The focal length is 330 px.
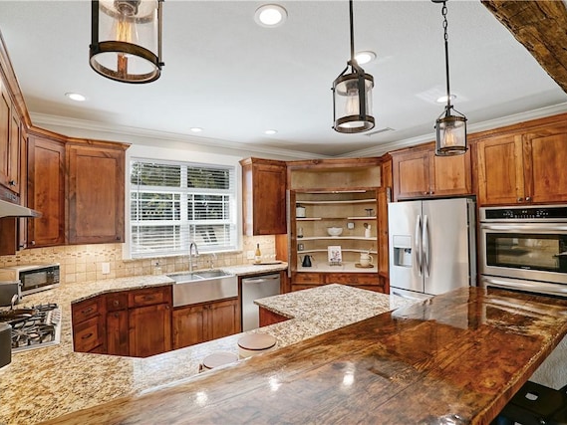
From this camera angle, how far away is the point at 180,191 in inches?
167

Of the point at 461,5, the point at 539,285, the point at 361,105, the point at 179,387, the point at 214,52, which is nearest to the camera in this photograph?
the point at 179,387

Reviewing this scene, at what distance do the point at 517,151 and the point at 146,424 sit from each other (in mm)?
3645

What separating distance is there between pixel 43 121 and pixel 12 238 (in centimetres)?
168

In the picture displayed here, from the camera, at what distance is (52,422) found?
633 mm

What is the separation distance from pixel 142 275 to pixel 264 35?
10.1ft

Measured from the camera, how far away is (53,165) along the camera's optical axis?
3039mm

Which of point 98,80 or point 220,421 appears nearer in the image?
point 220,421

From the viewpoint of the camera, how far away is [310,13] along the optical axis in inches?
70.1

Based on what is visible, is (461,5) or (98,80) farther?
(98,80)

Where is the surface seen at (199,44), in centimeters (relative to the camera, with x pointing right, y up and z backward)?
(-53, 107, -204)

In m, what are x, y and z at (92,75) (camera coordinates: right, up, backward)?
(-1.45, 1.04, -2.40)

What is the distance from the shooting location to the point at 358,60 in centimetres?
231

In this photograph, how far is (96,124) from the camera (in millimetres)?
3562

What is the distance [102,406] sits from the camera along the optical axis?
68cm

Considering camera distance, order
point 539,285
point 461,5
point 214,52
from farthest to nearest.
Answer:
point 539,285
point 214,52
point 461,5

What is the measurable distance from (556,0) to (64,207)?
3877mm

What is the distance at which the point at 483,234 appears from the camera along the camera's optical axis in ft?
11.0

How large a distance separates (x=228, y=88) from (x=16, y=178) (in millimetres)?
1740

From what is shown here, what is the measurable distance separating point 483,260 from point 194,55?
10.6 feet

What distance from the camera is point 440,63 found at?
7.77 feet

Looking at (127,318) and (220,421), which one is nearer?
(220,421)

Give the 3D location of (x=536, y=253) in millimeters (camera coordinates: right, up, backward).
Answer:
(2252, -364, -3005)
